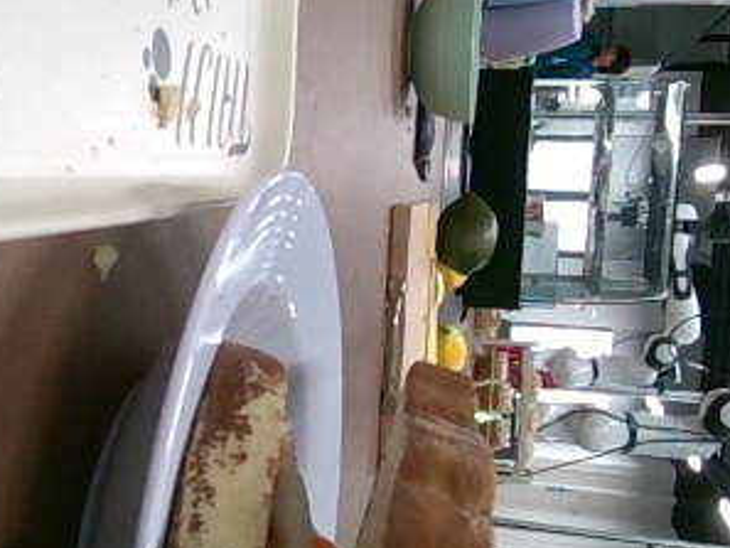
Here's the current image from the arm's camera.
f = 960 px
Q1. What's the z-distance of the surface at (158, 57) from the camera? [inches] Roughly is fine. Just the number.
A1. 9

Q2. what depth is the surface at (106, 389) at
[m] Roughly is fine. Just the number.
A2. 0.22

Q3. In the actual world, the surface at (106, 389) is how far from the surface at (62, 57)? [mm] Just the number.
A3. 80

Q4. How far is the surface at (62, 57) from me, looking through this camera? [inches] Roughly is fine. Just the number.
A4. 7

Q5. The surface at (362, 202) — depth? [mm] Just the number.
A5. 635

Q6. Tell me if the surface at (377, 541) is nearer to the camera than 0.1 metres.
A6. No.

